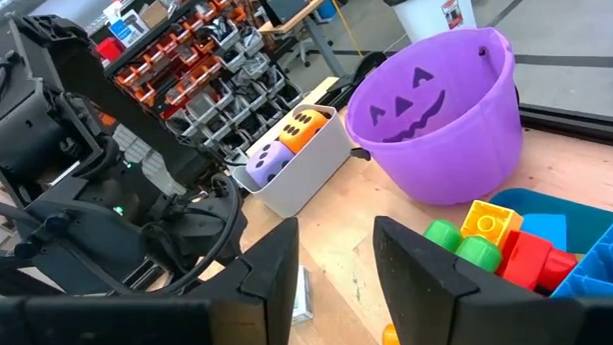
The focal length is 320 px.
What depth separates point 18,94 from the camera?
0.832 ft

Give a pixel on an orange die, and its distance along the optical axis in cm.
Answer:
[303, 127], 54.7 cm

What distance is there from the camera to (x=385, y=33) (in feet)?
10.19

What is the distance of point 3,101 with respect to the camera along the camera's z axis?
25.9cm

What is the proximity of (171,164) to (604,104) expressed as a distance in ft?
5.63

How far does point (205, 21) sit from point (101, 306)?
7.496 ft

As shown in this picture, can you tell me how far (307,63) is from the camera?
12.522 ft

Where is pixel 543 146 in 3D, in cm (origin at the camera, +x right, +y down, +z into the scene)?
(26.8, -2.9, 36.4)

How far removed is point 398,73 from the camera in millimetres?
419

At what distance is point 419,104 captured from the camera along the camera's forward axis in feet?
1.46

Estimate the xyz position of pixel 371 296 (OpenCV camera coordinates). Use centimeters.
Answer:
(7.2, 13.7, 35.6)

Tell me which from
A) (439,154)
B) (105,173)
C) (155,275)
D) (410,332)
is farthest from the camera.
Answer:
(155,275)

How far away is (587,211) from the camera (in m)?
0.23

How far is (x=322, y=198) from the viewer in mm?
527

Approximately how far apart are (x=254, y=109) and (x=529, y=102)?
164.5 cm

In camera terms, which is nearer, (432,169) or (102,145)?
(102,145)

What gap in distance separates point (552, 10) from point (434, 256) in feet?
8.64

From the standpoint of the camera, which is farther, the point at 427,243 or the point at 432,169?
the point at 432,169

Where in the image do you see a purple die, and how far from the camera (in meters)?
[266,164], 0.536 meters
